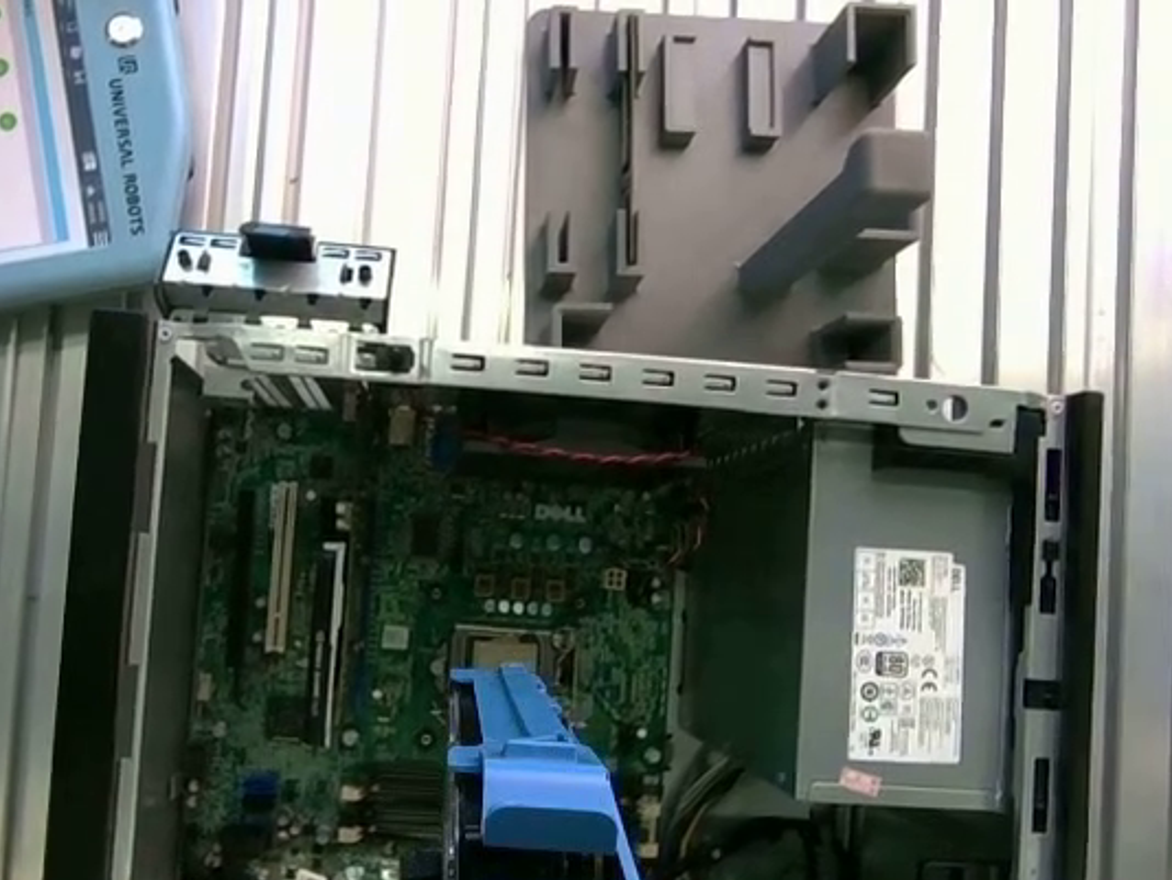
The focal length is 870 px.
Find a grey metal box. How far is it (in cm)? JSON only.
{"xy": [769, 685], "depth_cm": 34.4}
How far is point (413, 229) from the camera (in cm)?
47.1
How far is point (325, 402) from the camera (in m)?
0.418
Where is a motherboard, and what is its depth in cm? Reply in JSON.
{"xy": [477, 547], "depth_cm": 45.0}
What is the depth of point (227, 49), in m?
0.470
